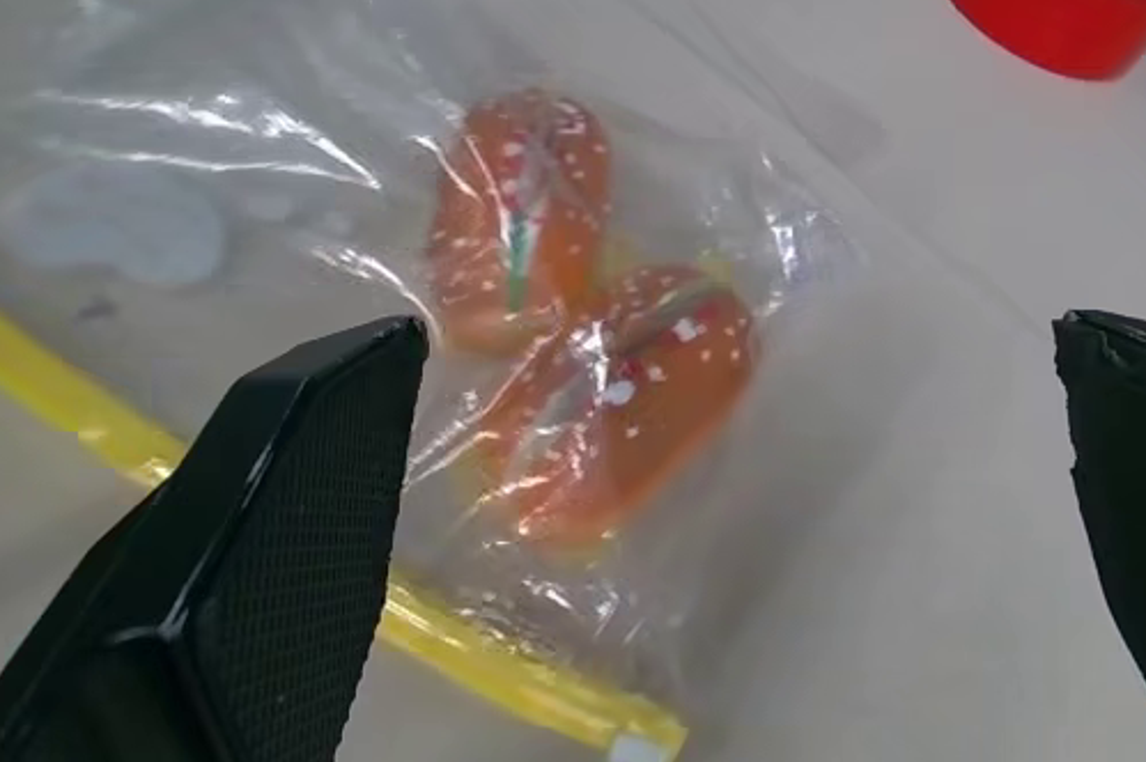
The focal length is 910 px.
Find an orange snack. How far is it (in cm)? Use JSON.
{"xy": [524, 177], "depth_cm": 23.9}
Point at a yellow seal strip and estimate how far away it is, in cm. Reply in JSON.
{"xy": [494, 666], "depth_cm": 18.0}
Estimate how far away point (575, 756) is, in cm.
17.4
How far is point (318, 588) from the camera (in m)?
0.07
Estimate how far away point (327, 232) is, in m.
0.23
